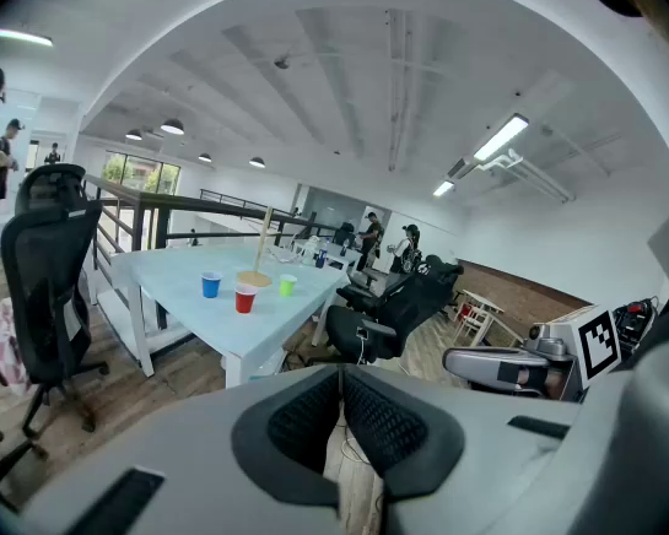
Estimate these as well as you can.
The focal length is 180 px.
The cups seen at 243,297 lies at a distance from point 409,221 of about 20.0 ft.
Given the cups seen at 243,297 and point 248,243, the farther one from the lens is point 248,243.
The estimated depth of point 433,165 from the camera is 14.8 ft.
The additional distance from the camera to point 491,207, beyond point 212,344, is 12.1 ft.
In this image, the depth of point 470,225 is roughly 16.6 ft.
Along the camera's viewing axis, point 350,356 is 4.1 ft out.
